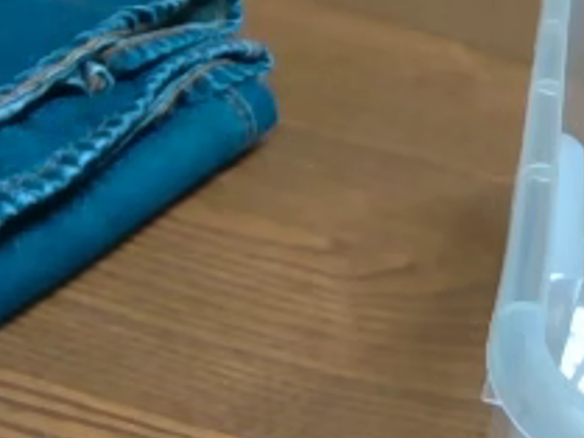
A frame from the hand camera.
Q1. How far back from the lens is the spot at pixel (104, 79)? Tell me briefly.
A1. 0.401 m from the camera.

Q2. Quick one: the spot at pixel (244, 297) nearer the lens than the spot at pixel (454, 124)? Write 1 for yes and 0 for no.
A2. 1

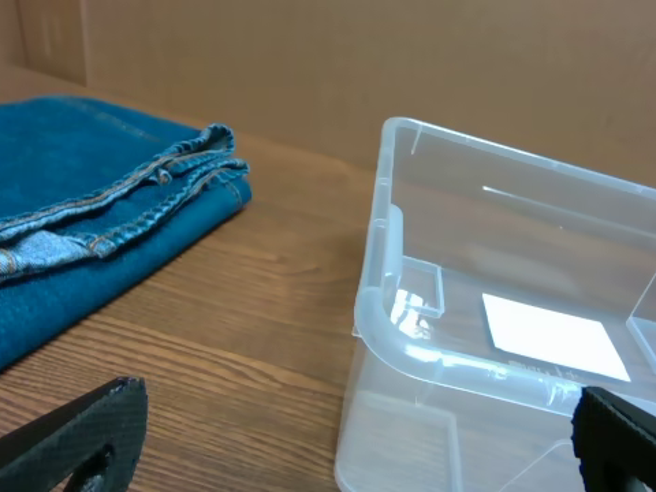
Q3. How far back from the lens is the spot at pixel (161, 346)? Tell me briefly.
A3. 0.299 m from the camera.

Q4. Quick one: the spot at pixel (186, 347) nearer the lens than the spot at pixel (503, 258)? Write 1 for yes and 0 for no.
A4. 1

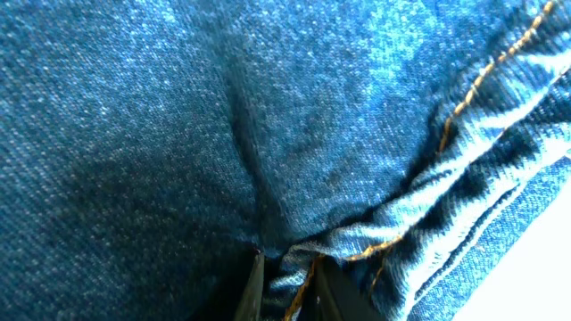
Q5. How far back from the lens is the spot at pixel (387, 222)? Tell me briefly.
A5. 0.088 m from the camera.

